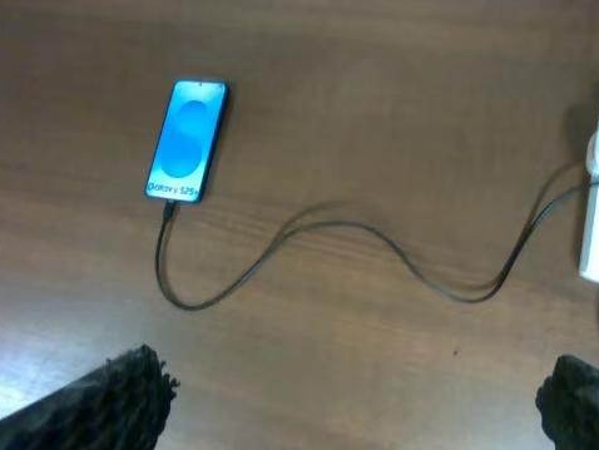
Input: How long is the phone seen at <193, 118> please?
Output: 6.2 inches
